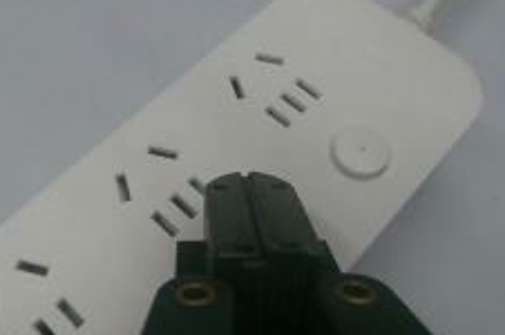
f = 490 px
- The round button is the goal: which vertical direction on screen gets the strip there?
= up
- If the strip stays put, which way does the round button go to reach it, right or left?
= left
- Can you confirm whether the round button is narrower than 0.031 m? (Y/N)
= Y
